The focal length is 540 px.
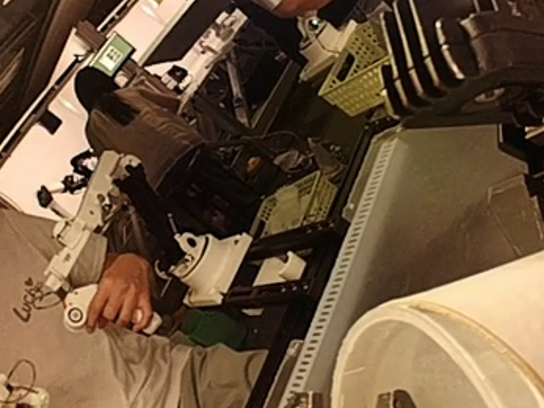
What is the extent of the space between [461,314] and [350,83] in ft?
3.061

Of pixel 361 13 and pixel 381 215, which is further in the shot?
pixel 361 13

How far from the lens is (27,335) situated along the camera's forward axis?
2.960 feet

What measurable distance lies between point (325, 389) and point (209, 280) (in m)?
0.418

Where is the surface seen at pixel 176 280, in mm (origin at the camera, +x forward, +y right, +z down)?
(1036, -187, 149)

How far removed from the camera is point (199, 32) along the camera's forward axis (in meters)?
0.906

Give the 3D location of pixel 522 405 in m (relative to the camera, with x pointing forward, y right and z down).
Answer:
(0.062, 0.032, 0.027)

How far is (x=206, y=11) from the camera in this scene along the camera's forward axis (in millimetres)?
856

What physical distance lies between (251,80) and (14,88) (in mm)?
2912

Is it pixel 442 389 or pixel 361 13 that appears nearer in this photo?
pixel 442 389

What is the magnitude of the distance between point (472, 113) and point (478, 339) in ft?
0.222

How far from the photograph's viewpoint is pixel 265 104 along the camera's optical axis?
3741 millimetres

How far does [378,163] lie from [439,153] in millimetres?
141

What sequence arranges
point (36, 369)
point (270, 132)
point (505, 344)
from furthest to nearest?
point (270, 132), point (36, 369), point (505, 344)

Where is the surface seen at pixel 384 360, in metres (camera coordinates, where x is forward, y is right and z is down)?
(0.100, 0.021, 0.031)

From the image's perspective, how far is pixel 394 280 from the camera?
0.651 meters

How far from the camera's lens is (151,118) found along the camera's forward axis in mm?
2793

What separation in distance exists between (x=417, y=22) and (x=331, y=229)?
2.438ft

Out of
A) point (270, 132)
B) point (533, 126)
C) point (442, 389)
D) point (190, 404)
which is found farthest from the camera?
point (270, 132)

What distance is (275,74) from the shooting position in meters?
3.828

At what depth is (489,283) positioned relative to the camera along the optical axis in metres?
0.081

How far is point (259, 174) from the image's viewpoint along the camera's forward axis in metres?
3.441

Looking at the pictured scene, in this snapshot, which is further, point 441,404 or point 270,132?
point 270,132
